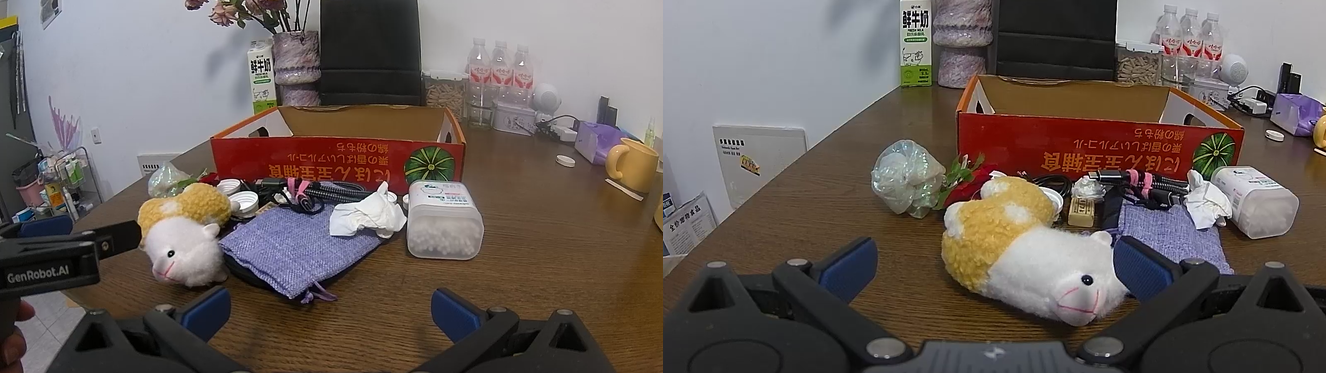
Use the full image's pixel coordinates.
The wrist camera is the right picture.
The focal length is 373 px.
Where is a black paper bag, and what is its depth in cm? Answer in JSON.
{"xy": [1057, 8], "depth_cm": 74.3}
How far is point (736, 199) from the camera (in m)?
1.133
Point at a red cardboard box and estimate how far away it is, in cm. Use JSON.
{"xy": [1098, 143], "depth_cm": 36.5}
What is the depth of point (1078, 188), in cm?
34.9
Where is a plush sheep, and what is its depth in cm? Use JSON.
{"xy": [1024, 255], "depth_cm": 20.0}
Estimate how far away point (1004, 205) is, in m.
0.232
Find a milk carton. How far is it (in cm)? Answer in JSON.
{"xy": [916, 36], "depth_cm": 79.8}
